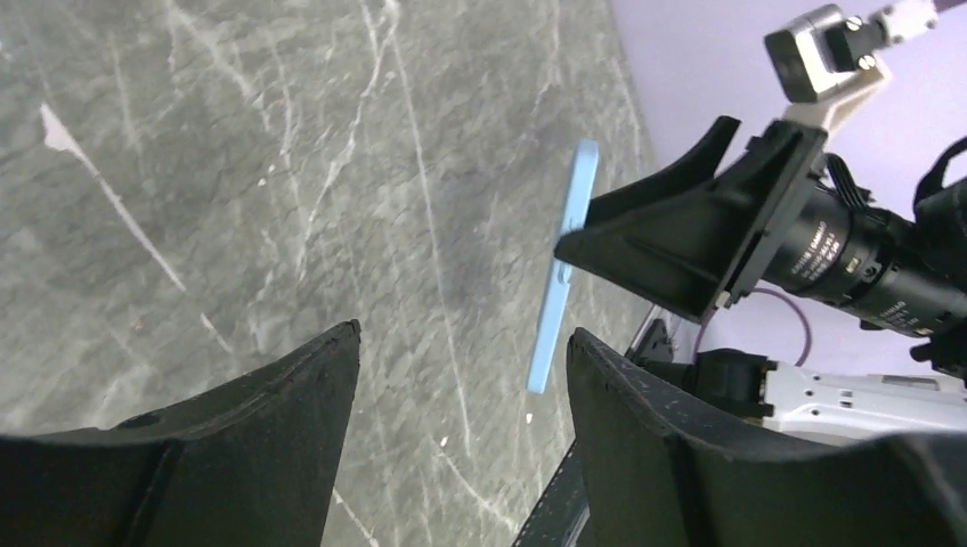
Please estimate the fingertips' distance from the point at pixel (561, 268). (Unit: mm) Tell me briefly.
I'd put it at 125 millimetres.

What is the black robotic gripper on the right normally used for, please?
Grasping and moving objects.

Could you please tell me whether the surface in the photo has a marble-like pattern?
Yes, the surface is grey with pale, marble-like veins.

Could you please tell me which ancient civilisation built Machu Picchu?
Machu Picchu was built by the Inca civilisation.

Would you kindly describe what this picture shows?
A black robotic gripper on the right is holding a slim light-blue object over a grey marble-patterned surface, with the dark fingers of another gripper in the foreground.

